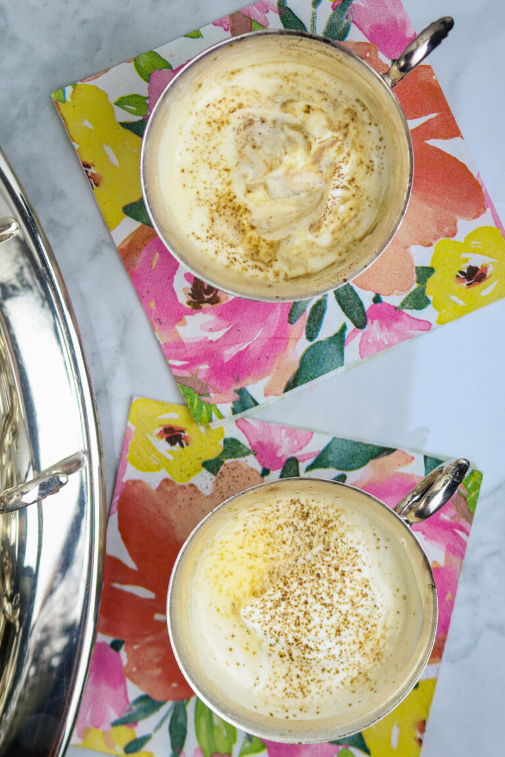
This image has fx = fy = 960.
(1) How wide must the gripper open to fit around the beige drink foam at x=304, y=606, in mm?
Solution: About 69 mm.
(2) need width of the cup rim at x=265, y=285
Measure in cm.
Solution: About 7.7 cm.
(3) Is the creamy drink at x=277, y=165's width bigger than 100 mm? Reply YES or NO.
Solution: NO.
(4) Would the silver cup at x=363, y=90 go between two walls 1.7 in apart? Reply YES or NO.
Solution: NO.
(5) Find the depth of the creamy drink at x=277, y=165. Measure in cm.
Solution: About 28.8 cm.
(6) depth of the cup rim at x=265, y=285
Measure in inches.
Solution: About 11.3 in.
